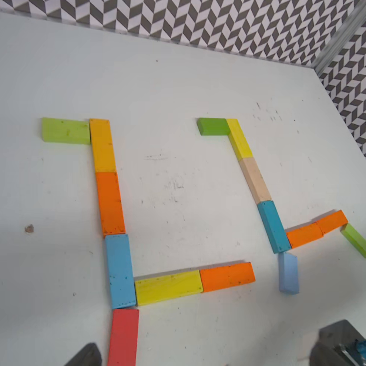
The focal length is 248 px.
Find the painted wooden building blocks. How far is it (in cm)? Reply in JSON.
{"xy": [110, 201], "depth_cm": 34.1}
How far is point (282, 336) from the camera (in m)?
0.372
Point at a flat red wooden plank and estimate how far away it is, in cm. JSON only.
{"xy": [122, 340], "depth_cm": 28.4}
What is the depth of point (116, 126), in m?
0.416
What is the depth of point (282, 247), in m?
0.423
